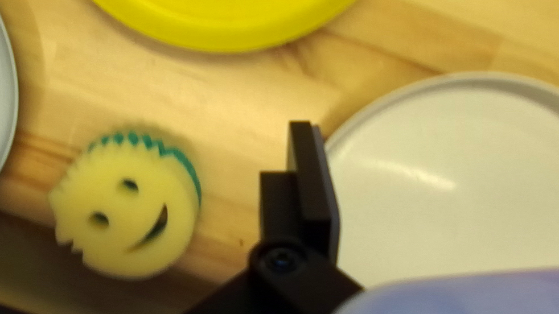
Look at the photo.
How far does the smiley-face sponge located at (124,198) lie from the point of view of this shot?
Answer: 421 millimetres.
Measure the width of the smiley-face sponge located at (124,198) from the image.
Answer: 99 millimetres.
